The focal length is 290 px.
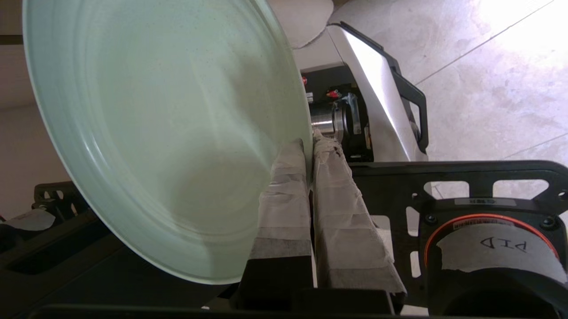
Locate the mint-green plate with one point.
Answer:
(168, 133)

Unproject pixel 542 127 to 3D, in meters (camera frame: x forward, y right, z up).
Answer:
(0.808, 0.725, 0.094)

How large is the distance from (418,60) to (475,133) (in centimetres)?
28.9

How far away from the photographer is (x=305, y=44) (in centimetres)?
71.5

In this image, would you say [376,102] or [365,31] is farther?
[365,31]

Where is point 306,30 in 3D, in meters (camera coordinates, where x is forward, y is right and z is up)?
(0.676, 0.047, 0.309)

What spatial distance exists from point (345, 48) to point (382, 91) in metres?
0.140

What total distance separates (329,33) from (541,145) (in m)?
0.704

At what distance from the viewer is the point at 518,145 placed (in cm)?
84.9

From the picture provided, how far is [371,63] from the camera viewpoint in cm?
69.6

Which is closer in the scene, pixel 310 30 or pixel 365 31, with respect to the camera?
pixel 310 30

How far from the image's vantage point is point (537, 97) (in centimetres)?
78.5

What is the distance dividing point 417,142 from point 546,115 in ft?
1.293

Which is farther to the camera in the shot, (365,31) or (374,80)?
(365,31)

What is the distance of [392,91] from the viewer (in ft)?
2.329

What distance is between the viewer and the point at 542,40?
2.413 ft

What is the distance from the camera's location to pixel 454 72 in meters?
0.840

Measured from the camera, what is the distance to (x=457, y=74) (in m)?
0.838
